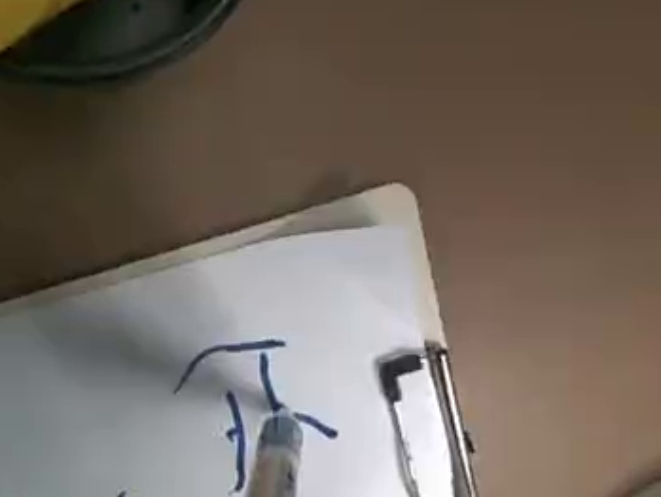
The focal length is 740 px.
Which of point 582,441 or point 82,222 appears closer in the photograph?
point 82,222

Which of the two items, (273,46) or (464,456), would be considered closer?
(273,46)

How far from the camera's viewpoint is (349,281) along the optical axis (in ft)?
0.891

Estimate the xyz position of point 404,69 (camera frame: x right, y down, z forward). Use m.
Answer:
(0.026, -0.063, 0.269)

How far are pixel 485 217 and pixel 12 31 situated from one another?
18.9 centimetres

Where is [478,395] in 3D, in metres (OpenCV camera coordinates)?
(0.060, 0.060, 0.297)

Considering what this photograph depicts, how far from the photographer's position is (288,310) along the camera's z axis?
0.877 feet

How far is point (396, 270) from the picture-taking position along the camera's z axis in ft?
0.904

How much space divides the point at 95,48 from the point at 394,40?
0.102 m

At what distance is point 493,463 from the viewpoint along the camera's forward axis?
304 millimetres

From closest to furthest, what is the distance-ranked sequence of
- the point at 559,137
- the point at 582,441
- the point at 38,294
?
1. the point at 38,294
2. the point at 559,137
3. the point at 582,441

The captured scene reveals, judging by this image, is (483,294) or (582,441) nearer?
(483,294)

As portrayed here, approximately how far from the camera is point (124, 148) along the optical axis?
0.812 ft

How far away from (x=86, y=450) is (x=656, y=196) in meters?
0.244

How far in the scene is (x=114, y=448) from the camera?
0.258 metres

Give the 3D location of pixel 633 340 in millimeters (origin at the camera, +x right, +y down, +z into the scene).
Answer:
(129, 40, 313)

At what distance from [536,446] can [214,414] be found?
140mm

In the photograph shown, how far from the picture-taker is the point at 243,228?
262 millimetres

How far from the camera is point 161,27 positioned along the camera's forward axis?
0.243m

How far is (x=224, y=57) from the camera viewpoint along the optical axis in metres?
0.252

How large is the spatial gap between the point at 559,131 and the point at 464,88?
0.141ft

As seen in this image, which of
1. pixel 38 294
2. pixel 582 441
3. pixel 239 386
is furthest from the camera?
pixel 582 441

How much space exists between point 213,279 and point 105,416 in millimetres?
63
